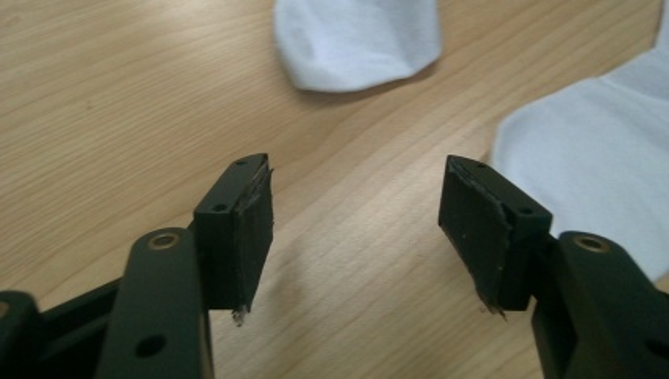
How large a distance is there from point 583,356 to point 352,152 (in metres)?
0.112

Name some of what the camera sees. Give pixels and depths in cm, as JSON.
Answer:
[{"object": "flat sock", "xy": [592, 149], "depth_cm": 15.4}]

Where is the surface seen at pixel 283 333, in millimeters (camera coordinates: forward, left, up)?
(120, 18, -51)

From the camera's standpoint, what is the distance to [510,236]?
0.077 metres

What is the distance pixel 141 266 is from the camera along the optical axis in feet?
0.220

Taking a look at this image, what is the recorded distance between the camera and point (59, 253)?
133 mm

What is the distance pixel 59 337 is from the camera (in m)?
0.063

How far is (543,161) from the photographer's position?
149 mm

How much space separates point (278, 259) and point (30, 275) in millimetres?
94

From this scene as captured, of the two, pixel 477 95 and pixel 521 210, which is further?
pixel 477 95

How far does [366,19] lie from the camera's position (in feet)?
0.594

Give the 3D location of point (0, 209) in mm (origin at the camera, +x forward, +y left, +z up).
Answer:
(142, 139, -8)

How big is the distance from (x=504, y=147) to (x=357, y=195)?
69 millimetres

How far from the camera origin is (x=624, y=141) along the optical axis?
15.6cm

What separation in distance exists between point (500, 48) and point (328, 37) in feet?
0.305

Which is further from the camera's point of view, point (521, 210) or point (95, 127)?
point (95, 127)

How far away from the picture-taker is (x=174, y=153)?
6.05 inches

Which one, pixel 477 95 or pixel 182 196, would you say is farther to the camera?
pixel 477 95
